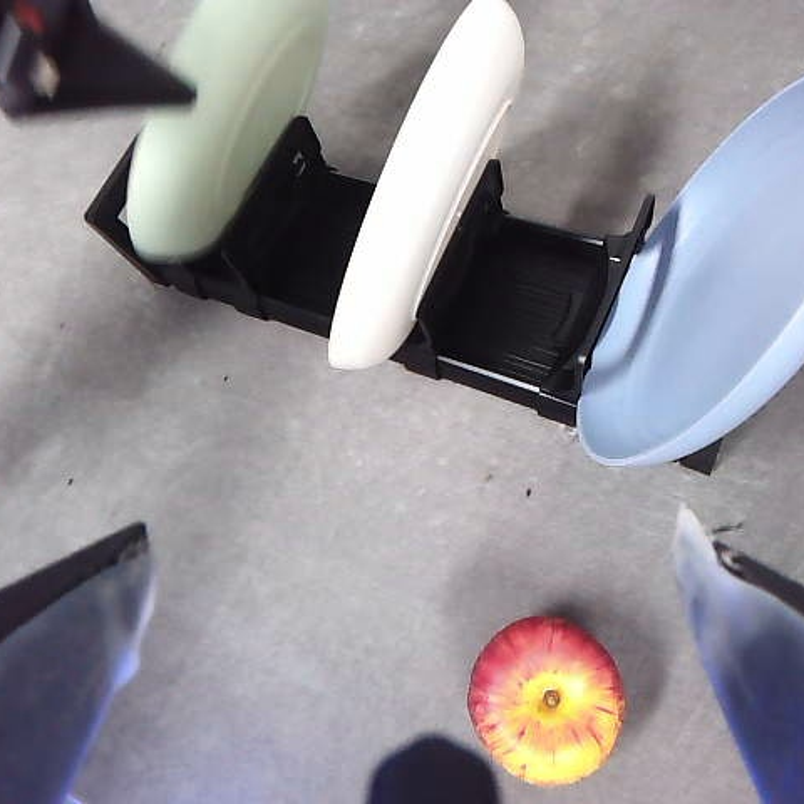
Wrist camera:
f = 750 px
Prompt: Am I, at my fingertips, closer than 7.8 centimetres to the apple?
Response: Yes.

